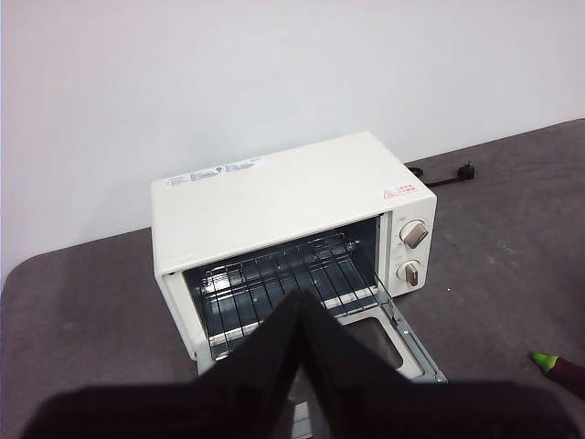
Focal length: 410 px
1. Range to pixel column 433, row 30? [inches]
Depth: 32.0 inches.
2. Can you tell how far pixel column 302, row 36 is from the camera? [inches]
29.4 inches.
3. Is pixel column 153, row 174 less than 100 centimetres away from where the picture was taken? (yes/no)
Yes.
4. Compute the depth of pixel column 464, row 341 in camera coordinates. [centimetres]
Approximately 59.7 centimetres.
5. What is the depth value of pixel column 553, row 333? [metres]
Depth: 0.594 metres.
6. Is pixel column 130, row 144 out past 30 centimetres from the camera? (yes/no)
Yes.
